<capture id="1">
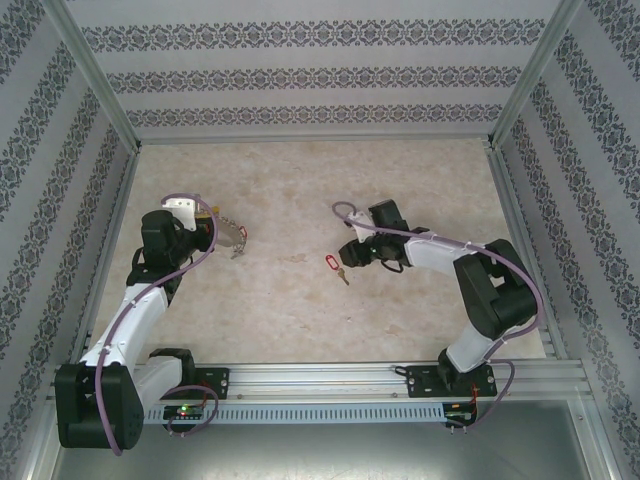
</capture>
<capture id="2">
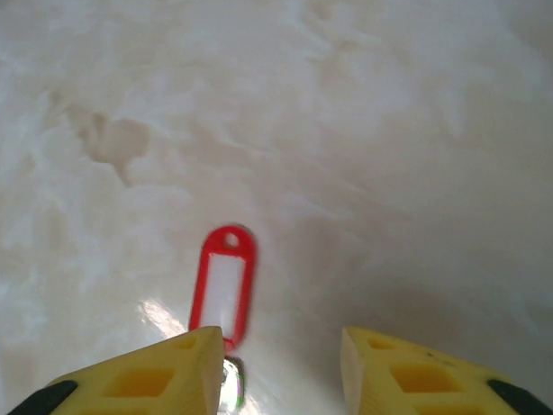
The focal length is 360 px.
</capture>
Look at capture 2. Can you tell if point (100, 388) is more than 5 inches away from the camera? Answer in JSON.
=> {"answer": false}
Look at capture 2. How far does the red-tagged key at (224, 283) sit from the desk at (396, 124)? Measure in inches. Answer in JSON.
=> {"answer_in": 3.4}
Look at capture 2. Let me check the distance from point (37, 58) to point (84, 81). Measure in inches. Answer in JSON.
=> {"answer_in": 1.7}
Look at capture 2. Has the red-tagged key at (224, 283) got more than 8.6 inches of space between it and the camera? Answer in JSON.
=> {"answer": false}
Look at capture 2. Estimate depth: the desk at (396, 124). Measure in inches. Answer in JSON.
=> {"answer_in": 5.0}
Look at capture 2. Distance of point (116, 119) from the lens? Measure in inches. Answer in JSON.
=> {"answer_in": 6.7}
